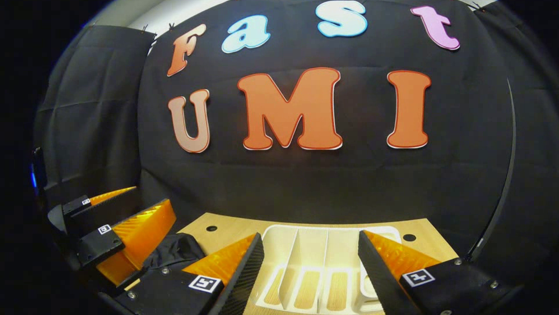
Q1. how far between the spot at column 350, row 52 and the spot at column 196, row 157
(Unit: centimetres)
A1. The distance is about 81.2 centimetres.

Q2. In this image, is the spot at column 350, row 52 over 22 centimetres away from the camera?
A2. yes

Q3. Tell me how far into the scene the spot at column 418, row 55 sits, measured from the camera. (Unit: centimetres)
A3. Depth: 41.6 centimetres.

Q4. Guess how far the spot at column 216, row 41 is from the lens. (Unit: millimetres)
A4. Approximately 660 millimetres.

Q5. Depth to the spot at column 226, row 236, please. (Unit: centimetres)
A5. Roughly 71.4 centimetres.

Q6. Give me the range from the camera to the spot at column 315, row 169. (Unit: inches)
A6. It's roughly 25.6 inches from the lens.

